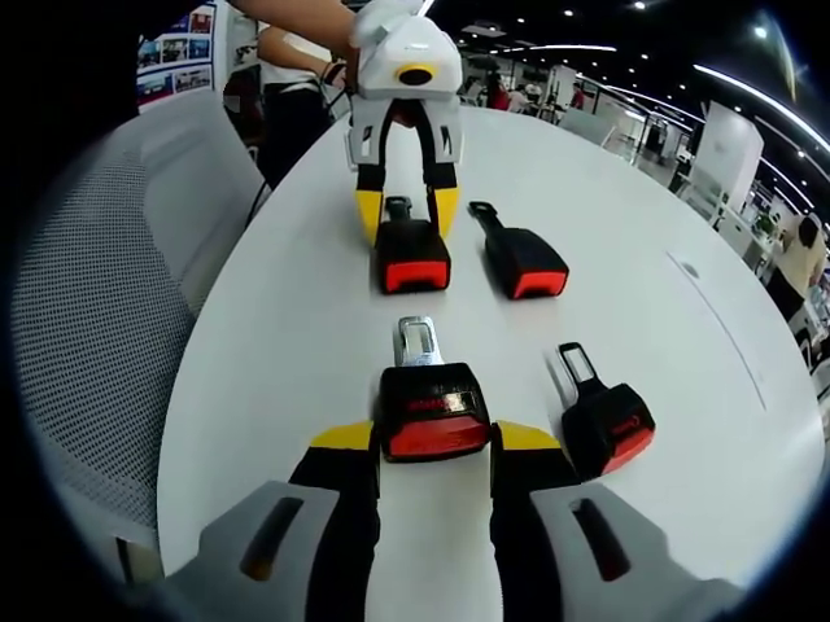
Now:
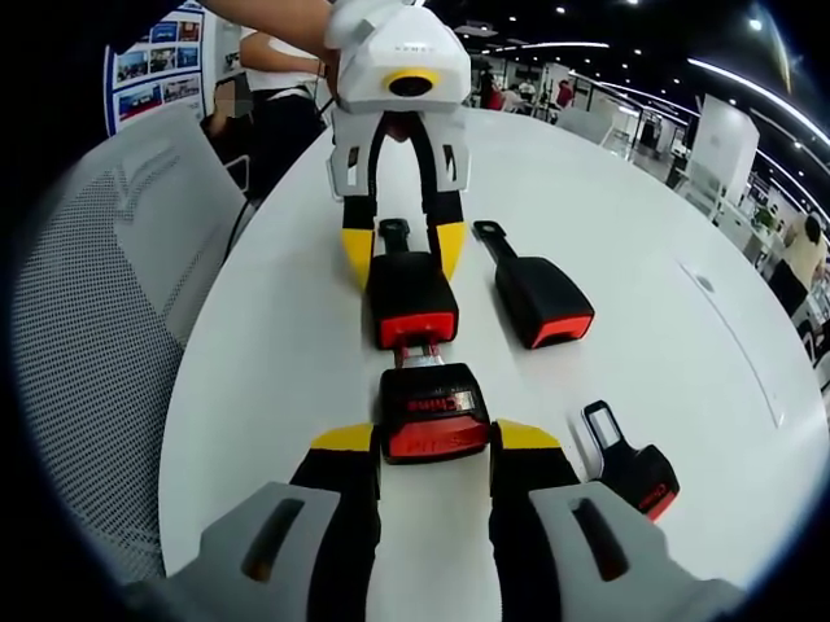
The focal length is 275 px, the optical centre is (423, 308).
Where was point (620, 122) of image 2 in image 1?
[626, 126]
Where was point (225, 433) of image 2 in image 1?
[241, 359]
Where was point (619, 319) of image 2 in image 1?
[598, 287]
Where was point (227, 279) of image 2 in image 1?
[248, 242]
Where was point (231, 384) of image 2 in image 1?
[251, 320]
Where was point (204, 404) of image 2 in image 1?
[223, 338]
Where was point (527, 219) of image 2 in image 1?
[518, 203]
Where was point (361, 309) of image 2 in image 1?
[369, 264]
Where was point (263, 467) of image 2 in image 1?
[275, 385]
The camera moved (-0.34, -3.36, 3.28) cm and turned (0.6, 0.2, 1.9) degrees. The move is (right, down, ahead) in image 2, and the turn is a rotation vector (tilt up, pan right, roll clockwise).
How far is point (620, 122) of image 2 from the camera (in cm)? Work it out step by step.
In image 1: (626, 126)
Lens distortion: too large to triangulate
Depth: about 326.0 cm
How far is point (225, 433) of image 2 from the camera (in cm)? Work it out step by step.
In image 1: (241, 359)
Lens distortion: too large to triangulate
Depth: about 11.8 cm
